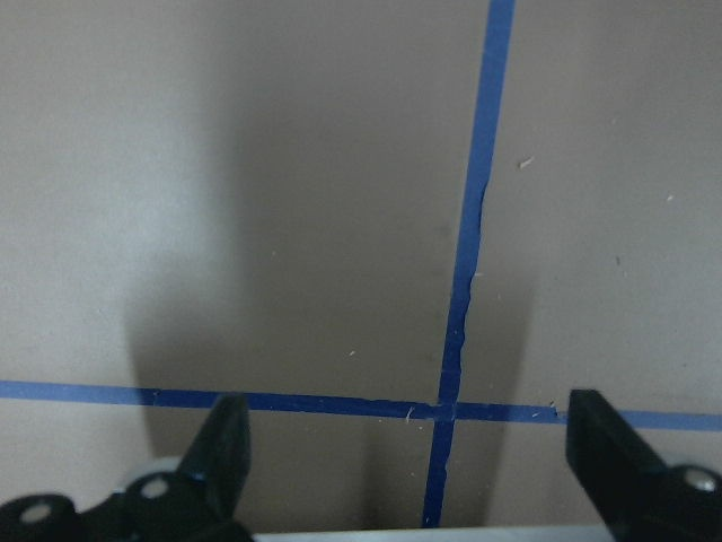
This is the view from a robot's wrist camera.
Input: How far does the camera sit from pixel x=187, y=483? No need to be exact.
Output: The depth is 11 centimetres.
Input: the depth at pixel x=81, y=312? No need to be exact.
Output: About 24 centimetres from the camera.
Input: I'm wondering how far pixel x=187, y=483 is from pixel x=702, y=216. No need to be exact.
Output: About 23 centimetres.
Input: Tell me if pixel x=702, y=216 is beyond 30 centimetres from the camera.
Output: no
